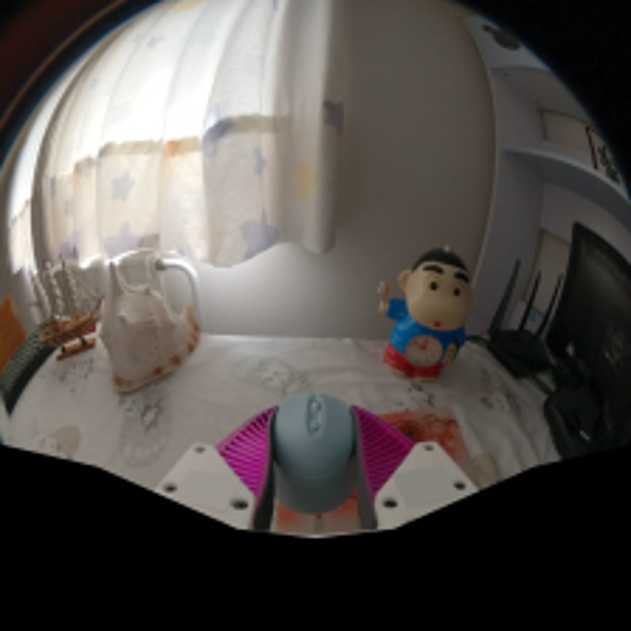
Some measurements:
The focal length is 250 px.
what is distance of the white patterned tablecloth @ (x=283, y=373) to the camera around 39.2 centimeters
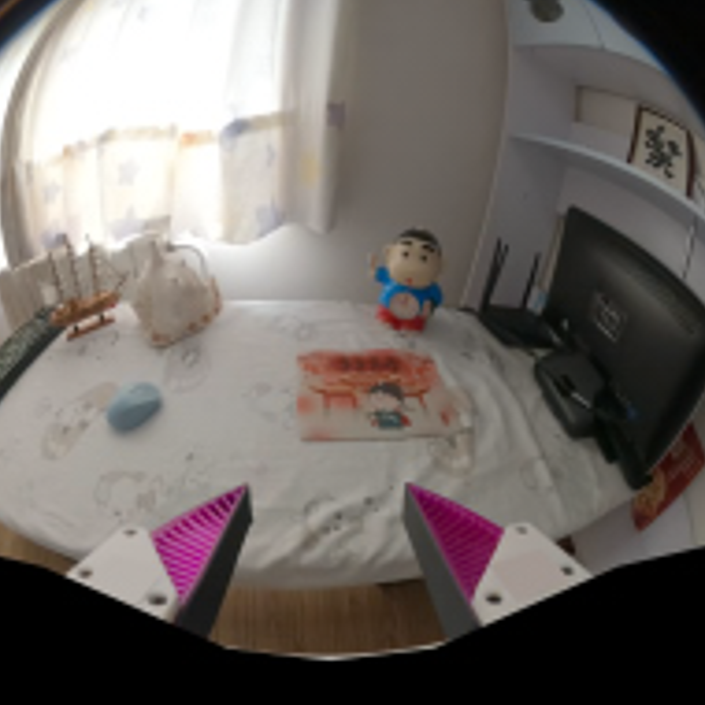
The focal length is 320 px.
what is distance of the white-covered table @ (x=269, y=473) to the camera around 39.3 centimeters
